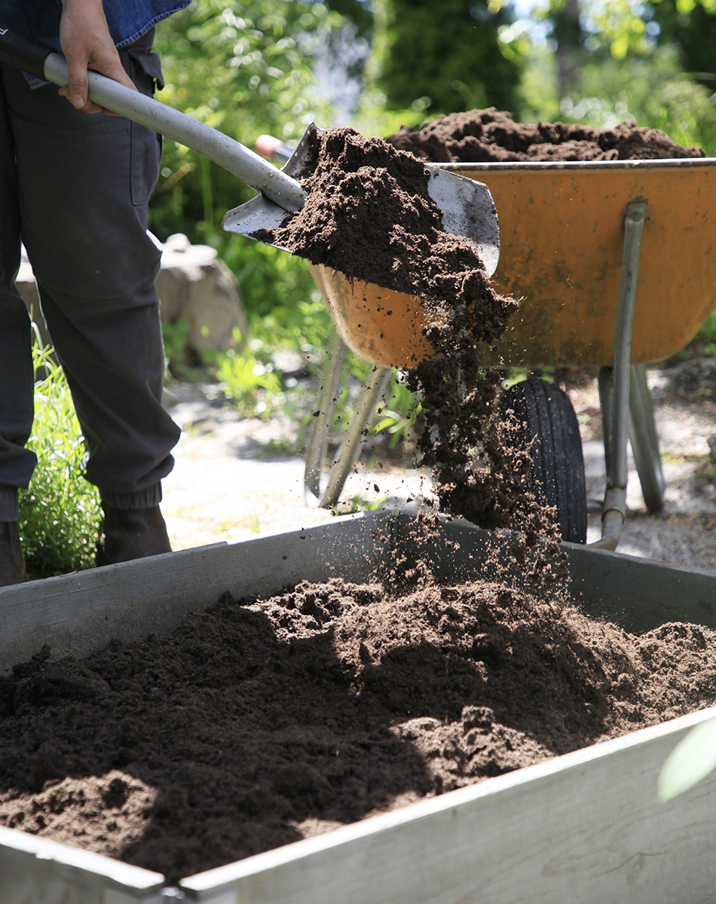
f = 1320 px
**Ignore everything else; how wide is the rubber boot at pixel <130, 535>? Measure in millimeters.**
My estimate is 88 mm.

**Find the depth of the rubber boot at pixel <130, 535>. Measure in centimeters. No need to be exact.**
Looks like 231 cm.

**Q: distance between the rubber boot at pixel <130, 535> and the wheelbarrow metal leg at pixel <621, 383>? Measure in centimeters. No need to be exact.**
I'd say 92 cm.

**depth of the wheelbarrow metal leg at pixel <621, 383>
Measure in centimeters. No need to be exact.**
240 cm from the camera.

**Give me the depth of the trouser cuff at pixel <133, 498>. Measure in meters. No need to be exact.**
2.30 m.

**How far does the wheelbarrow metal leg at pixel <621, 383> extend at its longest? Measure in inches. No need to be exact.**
About 25 in.

